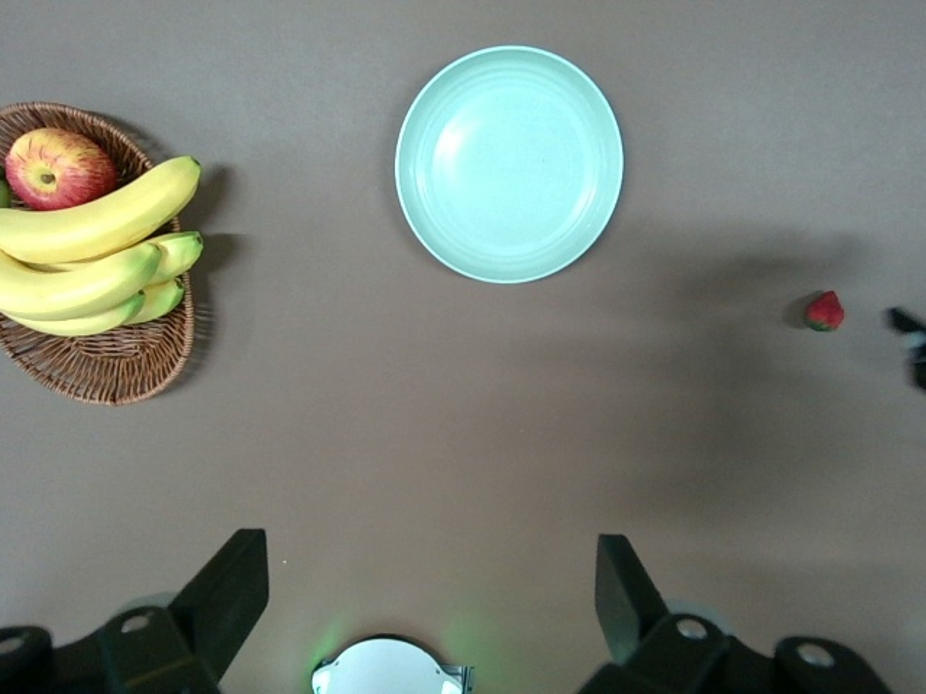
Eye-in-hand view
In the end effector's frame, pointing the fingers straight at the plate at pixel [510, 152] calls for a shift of 0.05 meters to the right and 0.21 meters up.
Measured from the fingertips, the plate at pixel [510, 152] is 0.42 meters away.
